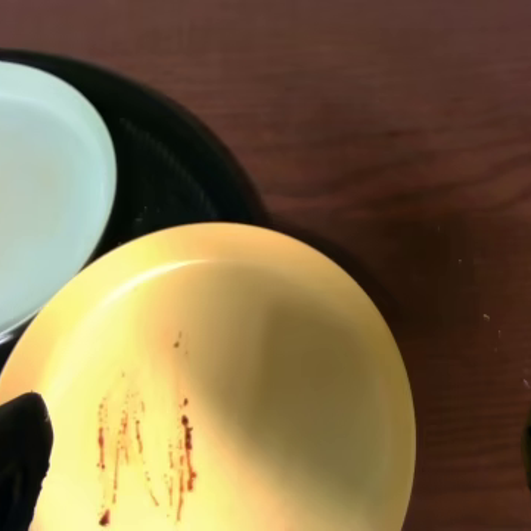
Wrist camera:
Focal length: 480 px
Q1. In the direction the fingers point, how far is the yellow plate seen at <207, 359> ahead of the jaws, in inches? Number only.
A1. 4.5

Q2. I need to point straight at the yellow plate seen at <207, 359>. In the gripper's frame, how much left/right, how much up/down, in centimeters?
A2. 3.5 left, 6.4 down

